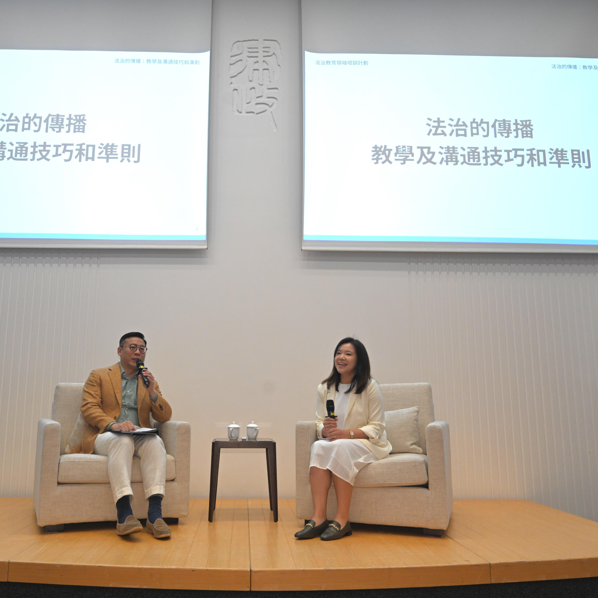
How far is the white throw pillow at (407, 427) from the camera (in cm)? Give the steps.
Endpoints: (401, 409), (406, 452)
Real size ≈ 23.1 cm
Apparent size = √((406 − 401)² + (452 − 409)²) = 43 px
Focal length ≈ 570 px
Distance = focal length × real size / apparent size = 570 × 23.1 / 43 = 306.2 cm
